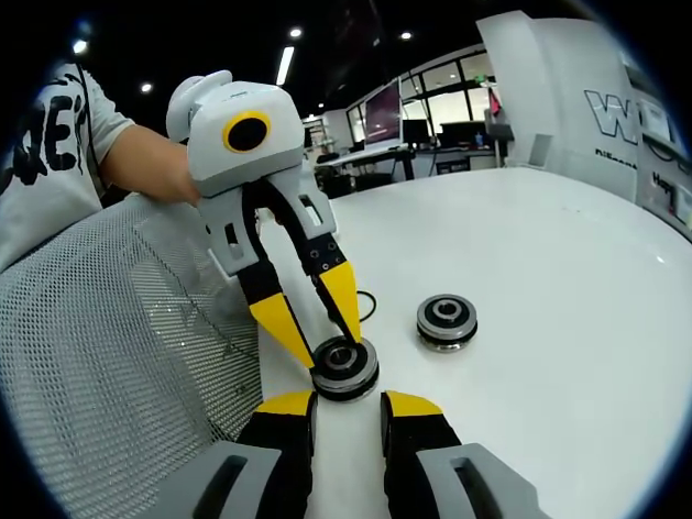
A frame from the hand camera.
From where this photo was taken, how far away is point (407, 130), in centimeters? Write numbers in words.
two hundred twenty-three centimetres

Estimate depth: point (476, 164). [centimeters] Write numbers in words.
one hundred eighty-six centimetres

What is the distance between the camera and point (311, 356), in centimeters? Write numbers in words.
thirteen centimetres

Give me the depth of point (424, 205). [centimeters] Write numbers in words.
forty-three centimetres

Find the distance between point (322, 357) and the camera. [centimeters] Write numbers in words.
thirteen centimetres

